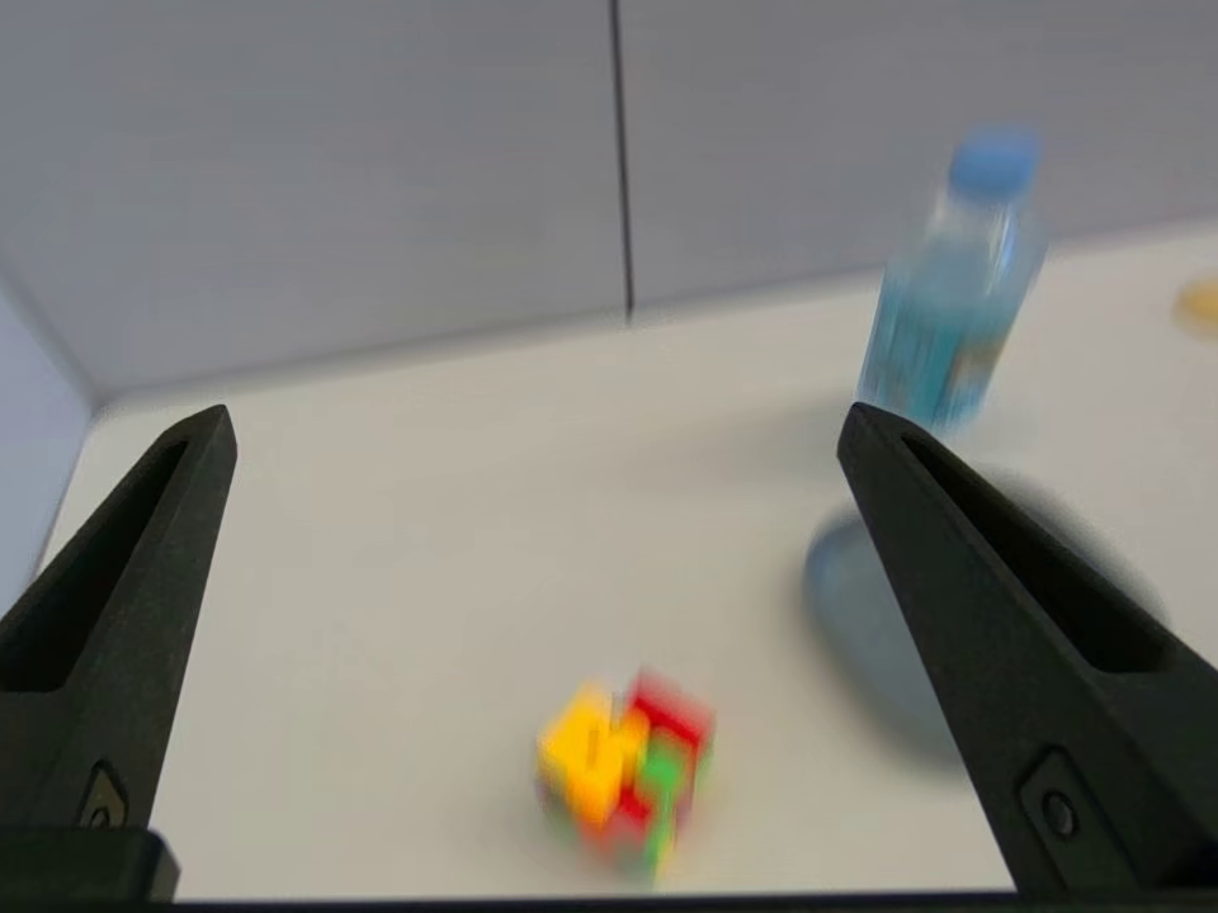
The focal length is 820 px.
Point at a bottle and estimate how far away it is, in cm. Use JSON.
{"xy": [962, 274], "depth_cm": 38.4}
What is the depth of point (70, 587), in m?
0.086
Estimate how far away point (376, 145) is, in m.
0.480
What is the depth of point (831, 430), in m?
0.496
